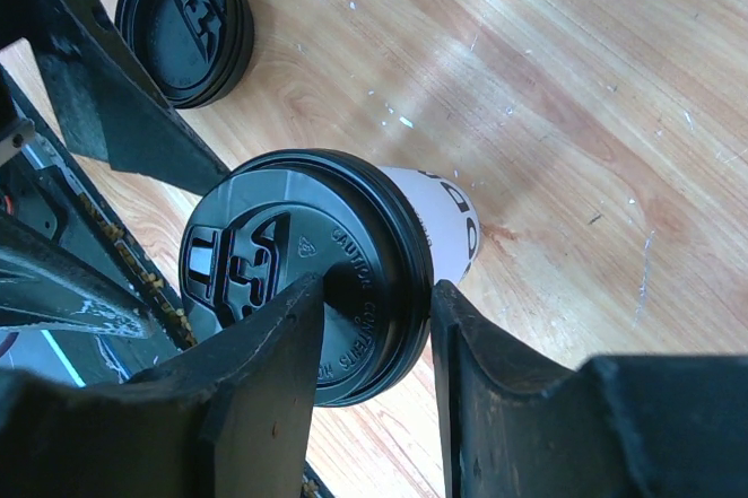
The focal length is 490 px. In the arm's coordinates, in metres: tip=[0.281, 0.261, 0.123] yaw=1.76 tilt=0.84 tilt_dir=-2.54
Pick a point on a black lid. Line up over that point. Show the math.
Black lid: at (183, 14)
Going straight down, the gripper lands at: (376, 285)
Gap right in the picture ≈ -0.175 m
Gap up in the picture ≈ 0.128 m
Picture right, in the arm's axes = (cos(yaw), sin(yaw)) = (cos(1.76), sin(1.76)) = (-0.188, 0.982)
Picture up, in the arm's axes = (-sin(yaw), cos(yaw)) = (-0.982, -0.188)
Move = gap right × picture right + gap up × picture up = -0.175 × (-0.188, 0.982) + 0.128 × (-0.982, -0.188) = (-0.093, -0.196) m
Target = tip + move = (0.281, 0.261) + (-0.093, -0.196) = (0.188, 0.065) m
Distance to move = √((-0.093)² + (-0.196)²) = 0.217 m
Lined up before moving (within 0.02 m)? 0.217 ≥ 0.02, so no
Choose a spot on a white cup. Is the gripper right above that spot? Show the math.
White cup: at (459, 212)
Going straight down, the gripper lands at: (376, 285)
Gap right in the picture ≈ -0.001 m
Gap up in the picture ≈ 0.015 m
Picture right, in the arm's axes = (cos(yaw), sin(yaw)) = (cos(1.76), sin(1.76)) = (-0.188, 0.982)
Picture up, in the arm's axes = (-sin(yaw), cos(yaw)) = (-0.982, -0.188)
Move = gap right × picture right + gap up × picture up = -0.001 × (-0.188, 0.982) + 0.015 × (-0.982, -0.188) = (-0.015, -0.004) m
Target = tip + move = (0.281, 0.261) + (-0.015, -0.004) = (0.266, 0.257) m
Distance to move = √((-0.015)² + (-0.004)²) = 0.016 m
Lined up (within 0.02 m)? 0.016 < 0.02, so yes
